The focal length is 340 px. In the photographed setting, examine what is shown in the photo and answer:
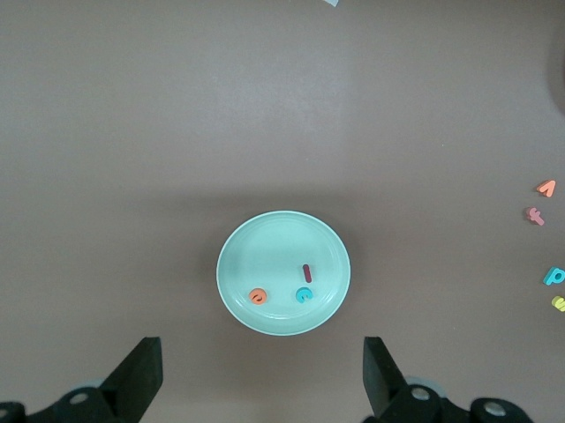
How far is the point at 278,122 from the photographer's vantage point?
481mm

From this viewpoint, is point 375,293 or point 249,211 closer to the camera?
point 249,211

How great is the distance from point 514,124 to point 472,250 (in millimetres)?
197

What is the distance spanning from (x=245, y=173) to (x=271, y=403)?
0.393 meters

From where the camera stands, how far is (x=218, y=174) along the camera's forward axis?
0.493 metres

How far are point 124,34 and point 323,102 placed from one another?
0.919 ft

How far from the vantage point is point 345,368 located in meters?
0.573

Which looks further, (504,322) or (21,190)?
(504,322)

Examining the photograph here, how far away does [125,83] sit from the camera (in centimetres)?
46.1

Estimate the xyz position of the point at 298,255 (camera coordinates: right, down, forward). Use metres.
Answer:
(0.021, 0.060, 0.521)

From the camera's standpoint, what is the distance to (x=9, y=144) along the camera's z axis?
47.0 cm

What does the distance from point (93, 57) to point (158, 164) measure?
0.161 metres

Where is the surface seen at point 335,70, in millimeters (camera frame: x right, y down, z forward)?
(70, -201, 470)

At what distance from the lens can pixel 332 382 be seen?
577 millimetres

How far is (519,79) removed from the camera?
0.484 metres

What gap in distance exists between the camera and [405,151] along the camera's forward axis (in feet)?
1.636

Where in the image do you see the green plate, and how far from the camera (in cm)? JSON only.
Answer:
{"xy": [274, 251], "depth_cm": 51.8}

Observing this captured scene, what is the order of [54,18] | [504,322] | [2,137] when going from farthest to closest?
[504,322] > [2,137] > [54,18]
